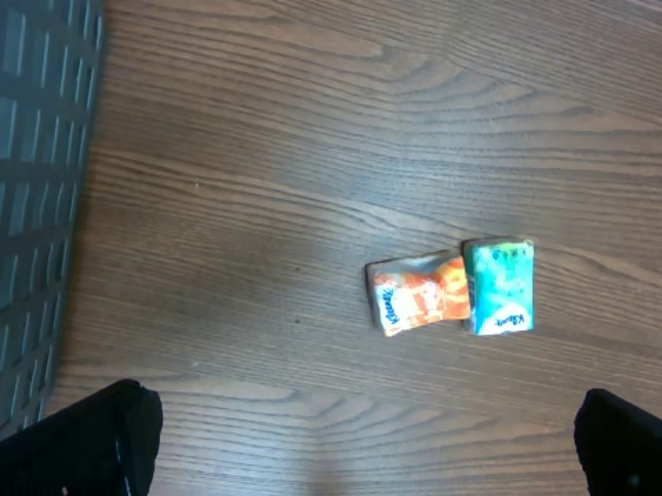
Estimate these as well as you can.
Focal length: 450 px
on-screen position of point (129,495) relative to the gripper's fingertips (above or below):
Below.
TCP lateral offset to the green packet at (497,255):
10.4 centimetres right.
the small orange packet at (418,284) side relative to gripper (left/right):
Right.
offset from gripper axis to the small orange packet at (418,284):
4.2 centimetres right and 10.2 centimetres down.
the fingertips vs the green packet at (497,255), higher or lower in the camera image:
Lower.
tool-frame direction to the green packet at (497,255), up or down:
Down.
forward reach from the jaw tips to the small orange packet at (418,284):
22.4 centimetres.
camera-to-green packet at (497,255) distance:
34.9 centimetres.
